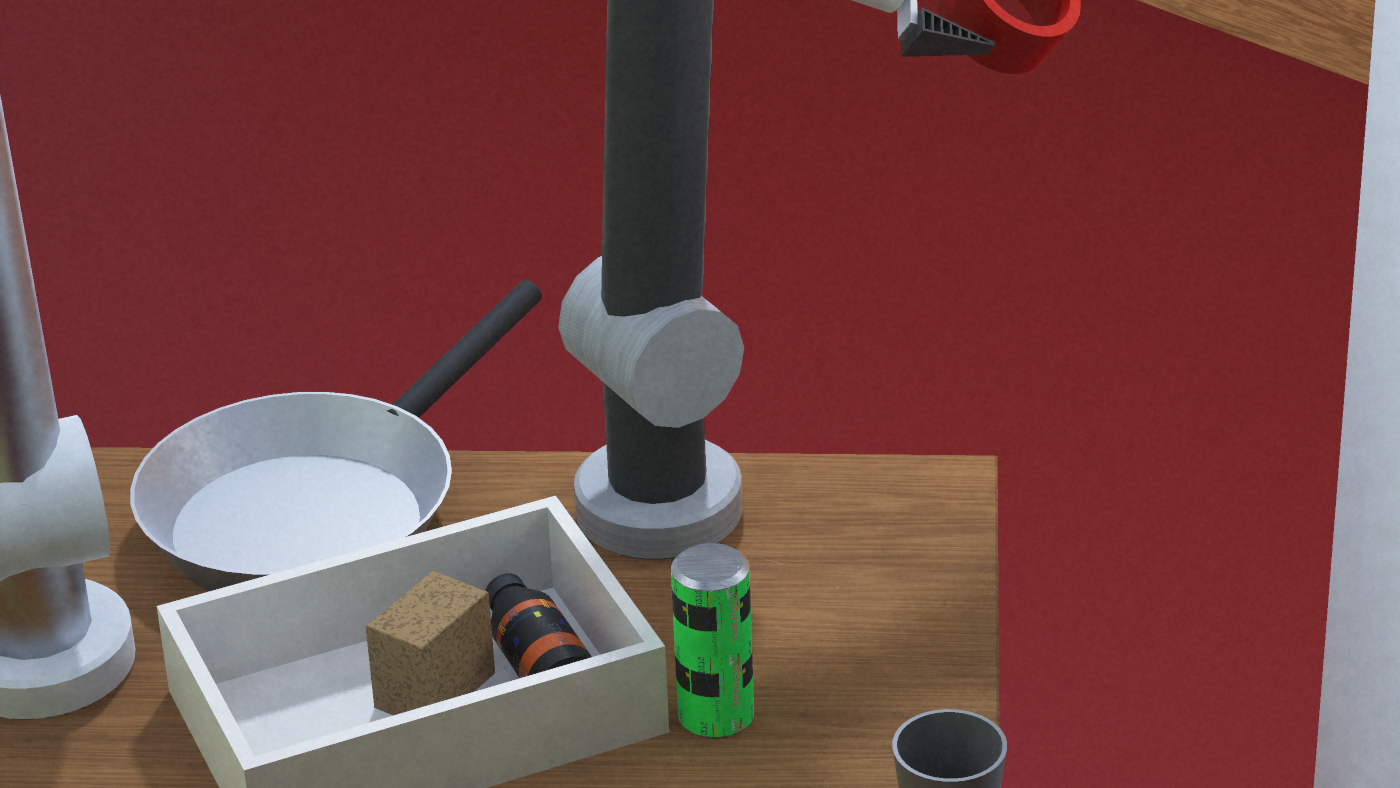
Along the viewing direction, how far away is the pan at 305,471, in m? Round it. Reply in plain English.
The camera is separated from the pan at 305,471 by 2.7 m.
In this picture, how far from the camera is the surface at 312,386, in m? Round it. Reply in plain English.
The depth at the surface at 312,386 is 4.5 m.
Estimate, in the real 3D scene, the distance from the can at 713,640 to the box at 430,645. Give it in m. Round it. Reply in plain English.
The real-world distance between the can at 713,640 and the box at 430,645 is approximately 0.2 m.
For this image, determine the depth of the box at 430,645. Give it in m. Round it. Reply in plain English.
The camera is separated from the box at 430,645 by 2.4 m.
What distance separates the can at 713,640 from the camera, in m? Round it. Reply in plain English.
The can at 713,640 lies at roughly 2.4 m from the camera.
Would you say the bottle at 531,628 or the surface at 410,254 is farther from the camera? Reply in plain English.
Of the bottle at 531,628 and the surface at 410,254, the one with the larger depth is the surface at 410,254.
